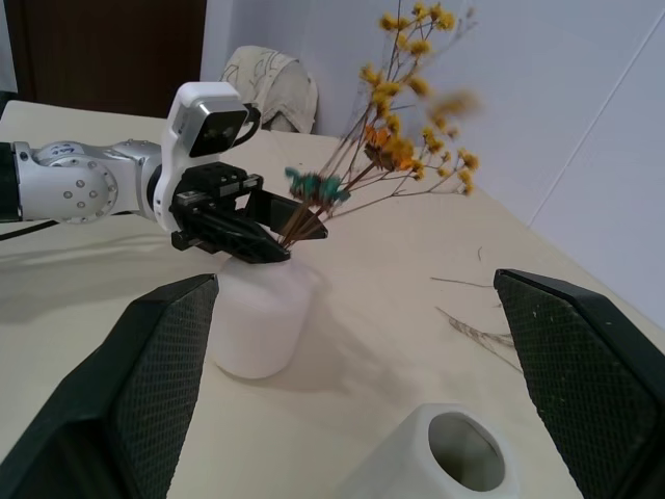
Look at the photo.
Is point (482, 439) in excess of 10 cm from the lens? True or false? True.
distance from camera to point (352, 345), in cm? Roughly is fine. 39
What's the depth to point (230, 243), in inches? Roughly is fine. 11
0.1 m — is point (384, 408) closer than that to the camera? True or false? False.
